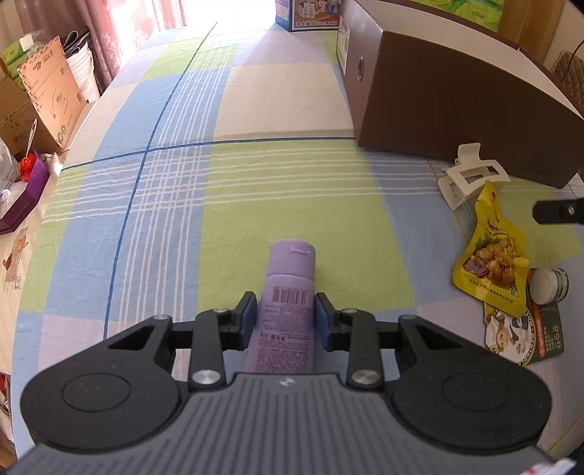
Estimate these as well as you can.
<question>In this image, is the purple tube at pixel [288, 292] over 30cm away from the camera?</question>
<answer>No.</answer>
<question>Where along the depth axis is the brown box at pixel [456, 110], counting from the camera (cm)?</question>
<answer>19.0cm.</answer>
<question>Does the spot at pixel [320, 298] or the yellow snack pouch at pixel [489, 256] sit farther from the camera?</question>
<answer>The yellow snack pouch at pixel [489, 256].</answer>
<question>depth of the spot at pixel [99, 81]
In cm, please.</question>
<answer>108.7cm.</answer>
<question>How far back from the lens is the spot at pixel [211, 8] (cm)?</question>
<answer>98.5cm.</answer>
<question>Please compare the spot at pixel [344, 273] and the spot at pixel [311, 308] and say which is nearer to the camera.</question>
<answer>The spot at pixel [311, 308].</answer>
<question>Please report the distance between the lens and the spot at pixel [368, 38]. In cm, please.</question>
<answer>18.2cm.</answer>
